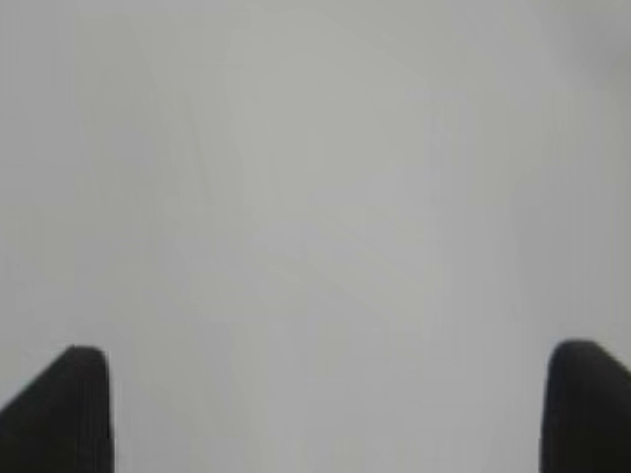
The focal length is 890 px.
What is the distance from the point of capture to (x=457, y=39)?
520 mm

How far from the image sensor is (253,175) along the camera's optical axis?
18.14 inches

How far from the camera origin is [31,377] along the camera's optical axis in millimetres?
396

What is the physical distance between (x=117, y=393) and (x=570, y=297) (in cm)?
20.5

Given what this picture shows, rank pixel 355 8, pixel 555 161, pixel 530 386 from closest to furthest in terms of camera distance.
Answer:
pixel 530 386
pixel 555 161
pixel 355 8

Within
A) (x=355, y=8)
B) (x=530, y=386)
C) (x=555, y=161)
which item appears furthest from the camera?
(x=355, y=8)

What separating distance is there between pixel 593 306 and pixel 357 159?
13.7cm

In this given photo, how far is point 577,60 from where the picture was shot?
1.661ft

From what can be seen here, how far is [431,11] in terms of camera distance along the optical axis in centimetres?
53.6

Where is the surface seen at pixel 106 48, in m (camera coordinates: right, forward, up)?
(-0.124, 0.523, 0.112)

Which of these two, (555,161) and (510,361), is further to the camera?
(555,161)

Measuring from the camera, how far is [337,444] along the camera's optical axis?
1.230 feet

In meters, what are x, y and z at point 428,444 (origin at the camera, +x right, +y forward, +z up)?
(0.046, 0.374, -0.083)

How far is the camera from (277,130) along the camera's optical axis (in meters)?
0.480

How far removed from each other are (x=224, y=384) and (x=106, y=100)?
7.52 inches

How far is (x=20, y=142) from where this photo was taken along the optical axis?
479mm

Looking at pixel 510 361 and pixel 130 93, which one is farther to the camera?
pixel 130 93

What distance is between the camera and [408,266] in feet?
1.395

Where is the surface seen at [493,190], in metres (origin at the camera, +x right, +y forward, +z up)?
(0.090, 0.451, 0.023)

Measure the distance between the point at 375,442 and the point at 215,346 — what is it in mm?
82

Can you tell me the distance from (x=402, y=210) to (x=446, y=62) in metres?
0.112

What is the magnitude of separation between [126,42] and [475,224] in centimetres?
23.7
